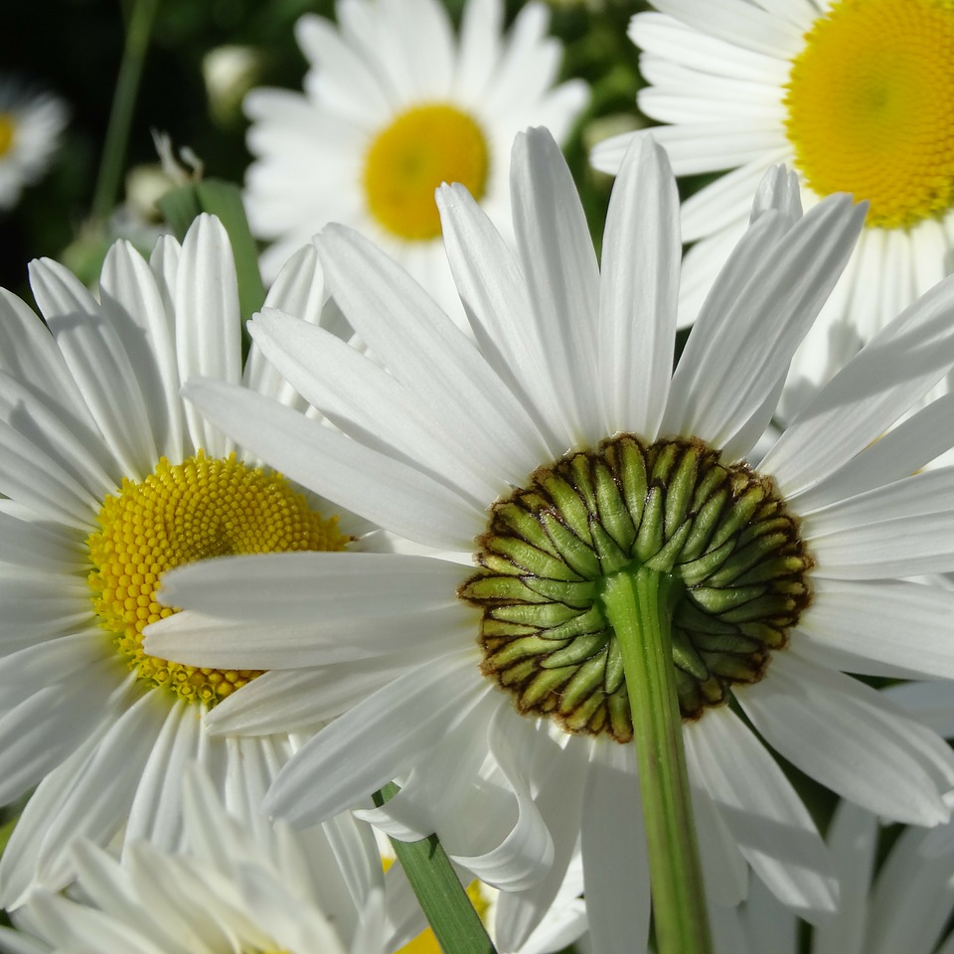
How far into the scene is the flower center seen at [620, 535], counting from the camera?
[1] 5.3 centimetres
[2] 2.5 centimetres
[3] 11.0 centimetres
[3]
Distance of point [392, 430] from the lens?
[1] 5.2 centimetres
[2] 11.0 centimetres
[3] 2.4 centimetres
[2]
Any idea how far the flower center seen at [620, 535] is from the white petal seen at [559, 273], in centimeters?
1.4 centimetres
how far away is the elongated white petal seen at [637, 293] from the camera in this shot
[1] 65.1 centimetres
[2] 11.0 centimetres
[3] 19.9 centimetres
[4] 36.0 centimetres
[2]
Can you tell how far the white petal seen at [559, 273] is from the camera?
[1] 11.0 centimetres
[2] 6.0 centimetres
[1]
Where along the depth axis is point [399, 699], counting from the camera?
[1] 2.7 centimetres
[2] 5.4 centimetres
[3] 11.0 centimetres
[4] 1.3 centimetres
[3]
